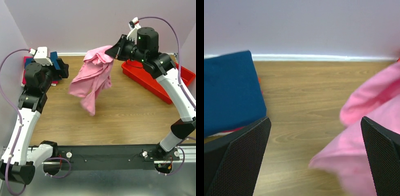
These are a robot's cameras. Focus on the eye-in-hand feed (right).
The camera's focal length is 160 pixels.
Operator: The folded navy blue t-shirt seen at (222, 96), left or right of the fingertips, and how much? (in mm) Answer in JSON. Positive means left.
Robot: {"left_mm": 249}
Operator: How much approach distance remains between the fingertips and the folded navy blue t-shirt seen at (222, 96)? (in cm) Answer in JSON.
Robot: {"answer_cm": 18.8}
